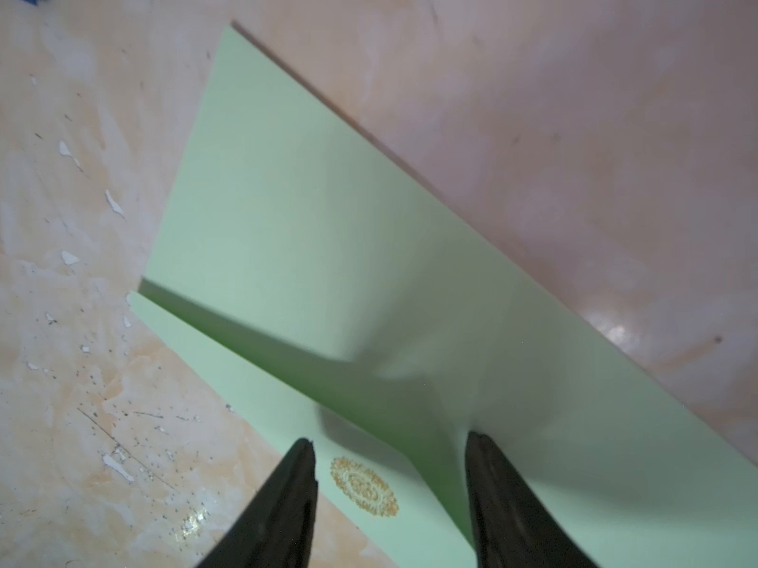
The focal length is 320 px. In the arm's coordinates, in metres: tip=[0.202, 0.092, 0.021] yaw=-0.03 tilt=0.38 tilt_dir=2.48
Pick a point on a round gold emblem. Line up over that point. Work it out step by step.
Round gold emblem: at (365, 486)
Where the gripper would land: (405, 424)
Offset right in the image ≈ -0.015 m
Offset up in the image ≈ -0.027 m
Image right, in the arm's axes = (cos(yaw), sin(yaw)) = (cos(-0.03), sin(-0.03)) = (1.000, -0.030)
Image up, in the arm's axes = (-sin(yaw), cos(yaw)) = (0.030, 1.000)
Move = offset right × image right + offset up × image up = -0.015 × (1.000, -0.030) + (-0.027) × (0.030, 1.000) = (-0.016, -0.027) m
New position = tip + move = (0.202, 0.092) + (-0.016, -0.027) = (0.186, 0.065) m
Length of the move = √((-0.016)² + (-0.027)²) = 0.031 m
Lined up before moving (within 0.02 m)? 0.031 ≥ 0.02, so no
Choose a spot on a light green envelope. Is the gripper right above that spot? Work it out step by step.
Light green envelope: at (341, 247)
Where the gripper would land: (405, 424)
Offset right in the image ≈ -0.022 m
Offset up in the image ≈ 0.055 m
Image right, in the arm's axes = (cos(yaw), sin(yaw)) = (cos(-0.03), sin(-0.03)) = (1.000, -0.030)
Image up, in the arm's axes = (-sin(yaw), cos(yaw)) = (0.030, 1.000)
Move = offset right × image right + offset up × image up = -0.022 × (1.000, -0.030) + 0.055 × (0.030, 1.000) = (-0.020, 0.056) m
New position = tip + move = (0.202, 0.092) + (-0.020, 0.056) = (0.182, 0.148) m
Length of the move = √((-0.020)² + 0.056²) = 0.059 m
Lined up (within 0.02 m)? 0.059 ≥ 0.02, so no
